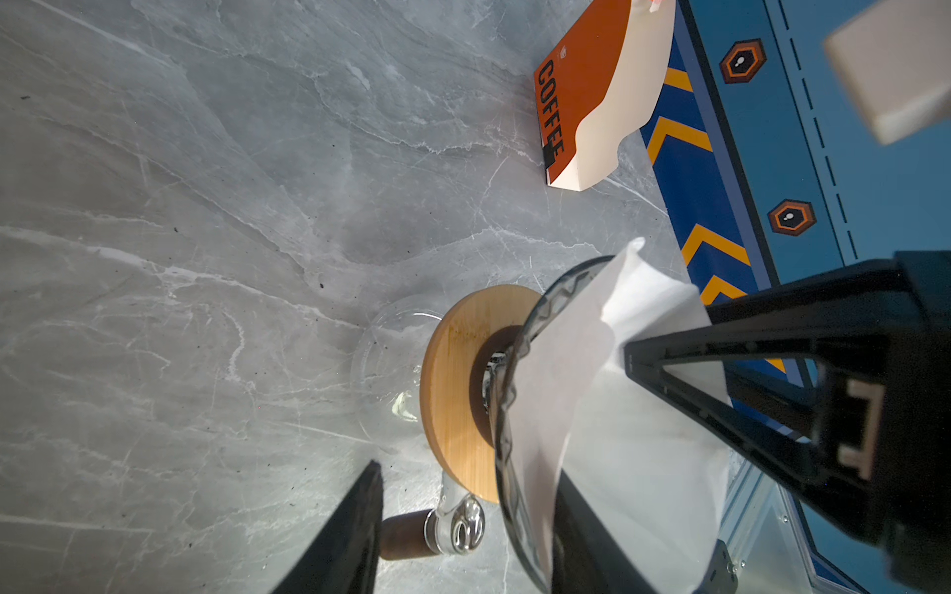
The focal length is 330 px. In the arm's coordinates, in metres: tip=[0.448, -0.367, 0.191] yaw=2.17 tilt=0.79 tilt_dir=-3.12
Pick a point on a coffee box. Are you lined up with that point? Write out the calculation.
Coffee box: pixel (580, 92)
Going straight down, the gripper lands at: (344, 405)
Offset right in the image ≈ 0.186 m
Offset up in the image ≈ 0.260 m
Image right, in the arm's axes = (cos(yaw), sin(yaw)) = (cos(2.17), sin(2.17)) = (-0.564, 0.826)
Image up, in the arm's axes = (-sin(yaw), cos(yaw)) = (-0.826, -0.564)
Move = offset right × image right + offset up × image up = 0.186 × (-0.564, 0.826) + 0.260 × (-0.826, -0.564) = (-0.320, 0.007) m
Target = tip + move = (0.448, -0.367) + (-0.320, 0.007) = (0.128, -0.360) m
Distance to move = √((-0.320)² + 0.007²) = 0.320 m
Lined up (within 0.02 m)? 0.320 ≥ 0.02, so no
